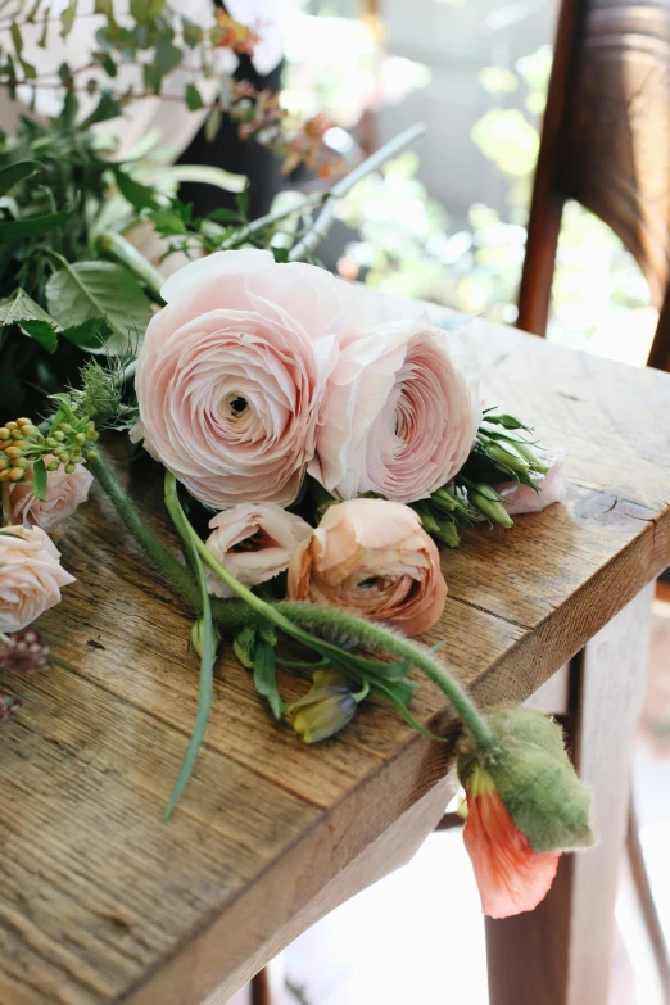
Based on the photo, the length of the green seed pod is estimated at 42 mm.
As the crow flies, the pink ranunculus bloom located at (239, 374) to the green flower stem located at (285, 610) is 69 mm.
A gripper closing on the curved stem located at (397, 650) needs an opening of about 5 mm.
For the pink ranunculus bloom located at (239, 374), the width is 75 mm.
